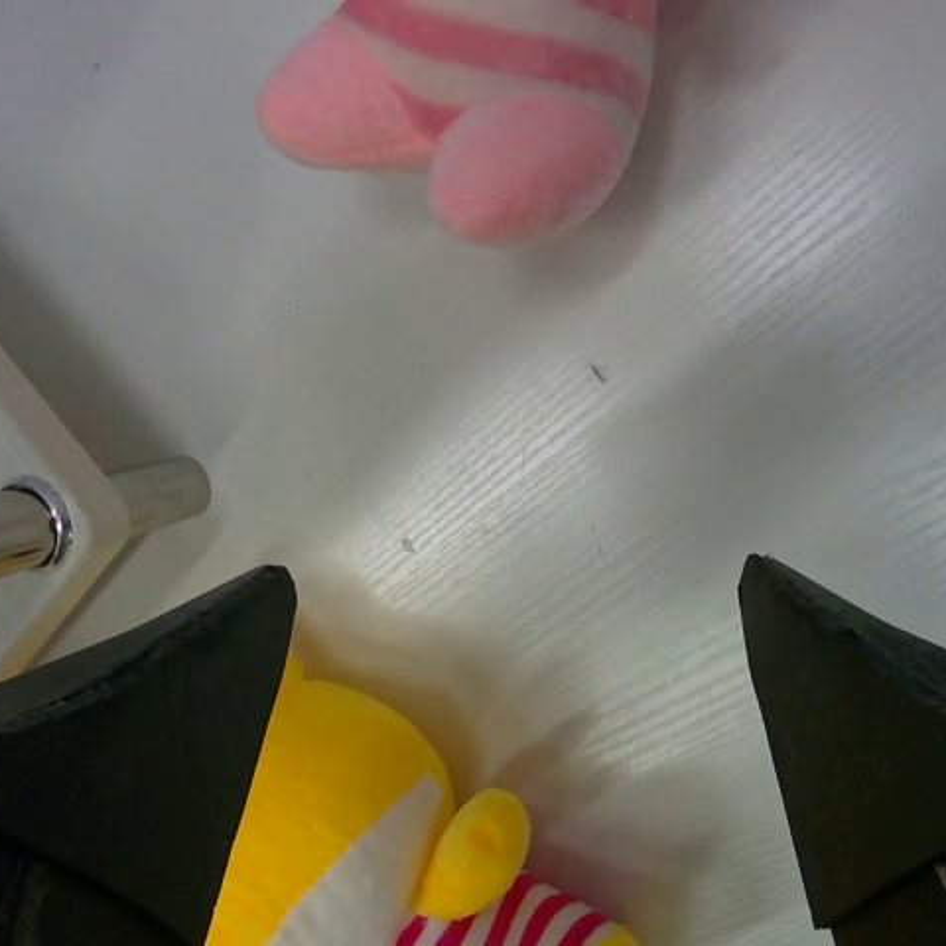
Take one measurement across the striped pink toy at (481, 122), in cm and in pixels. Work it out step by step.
True size ≈ 9.2 cm
Endpoints: (261, 122), (637, 122)
Size in pixels = 637 - 261 = 376 px
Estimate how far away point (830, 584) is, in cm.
23.4
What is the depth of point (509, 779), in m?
0.281
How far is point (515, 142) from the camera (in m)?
0.167
